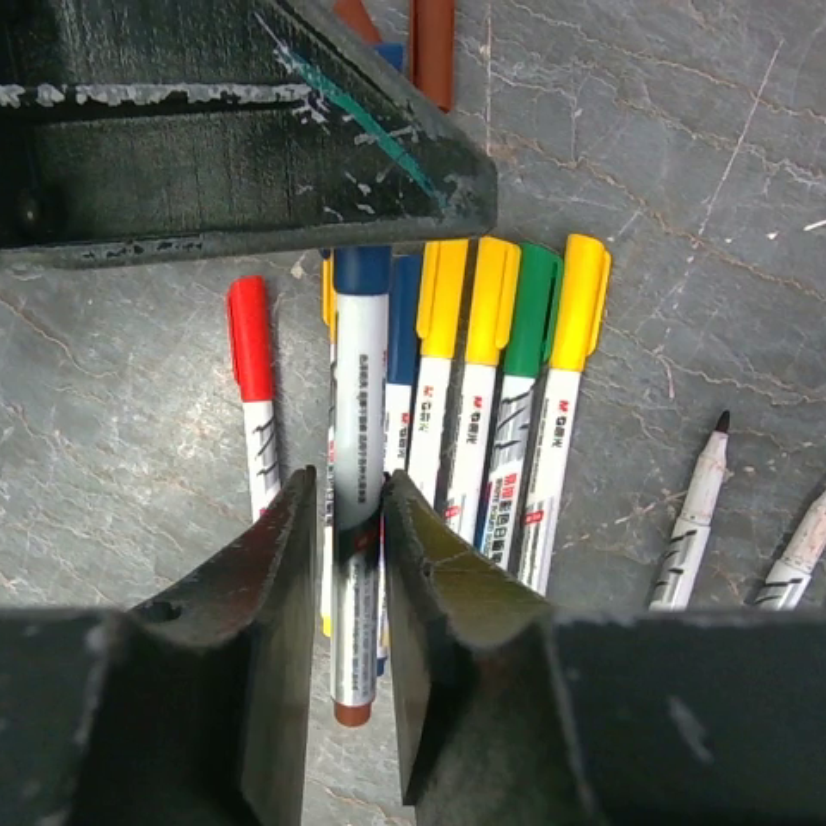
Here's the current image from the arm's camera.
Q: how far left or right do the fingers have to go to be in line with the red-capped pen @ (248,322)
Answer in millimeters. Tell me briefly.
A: Just about 34 millimetres left.
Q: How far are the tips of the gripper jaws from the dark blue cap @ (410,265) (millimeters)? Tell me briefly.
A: 92 millimetres, roughly.
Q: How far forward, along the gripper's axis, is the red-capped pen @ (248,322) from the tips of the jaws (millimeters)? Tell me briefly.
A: Approximately 83 millimetres.
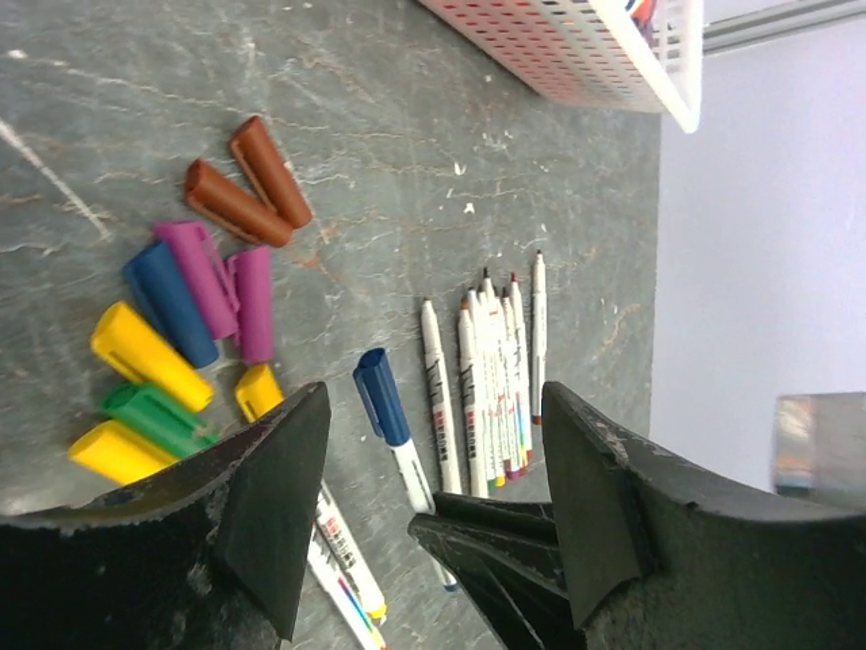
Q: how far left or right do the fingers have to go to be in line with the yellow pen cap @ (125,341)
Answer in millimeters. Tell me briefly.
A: Just about 88 millimetres left.
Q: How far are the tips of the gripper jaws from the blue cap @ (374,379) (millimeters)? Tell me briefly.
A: 53 millimetres, roughly.
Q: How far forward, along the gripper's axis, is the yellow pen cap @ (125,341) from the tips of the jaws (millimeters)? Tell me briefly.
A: Approximately 12 millimetres.
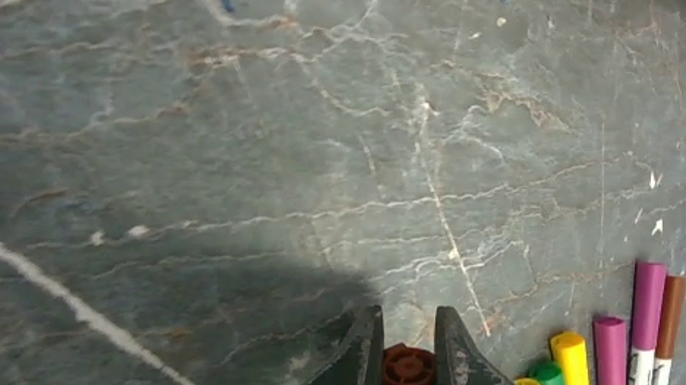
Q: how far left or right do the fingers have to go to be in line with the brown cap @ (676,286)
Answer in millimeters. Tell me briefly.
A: Just about 124 millimetres right.
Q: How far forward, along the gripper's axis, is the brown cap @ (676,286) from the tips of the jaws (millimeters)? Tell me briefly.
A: Approximately 75 millimetres.
